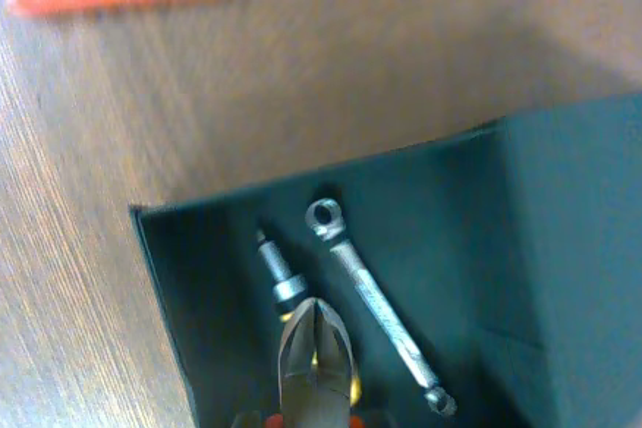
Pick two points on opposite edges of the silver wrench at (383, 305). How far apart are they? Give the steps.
Physical size ≈ 16.9 cm
Edge pixels: (315, 203), (455, 411)
Size in pixels = √((455 - 315)² + (411 - 203)²) = 251 px
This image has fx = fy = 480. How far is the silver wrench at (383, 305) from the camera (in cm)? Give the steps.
Distance from the camera = focal length · physical size / size in pixels = 480 · 16.9 / 251 = 32.3 cm
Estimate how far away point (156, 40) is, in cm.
28.2
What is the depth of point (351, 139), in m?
0.304
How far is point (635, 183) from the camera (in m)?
0.323
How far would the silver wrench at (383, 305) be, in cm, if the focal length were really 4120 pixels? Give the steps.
Distance from the camera = focal length · physical size / size in pixels = 4120 · 16.9 / 251 = 277.4 cm
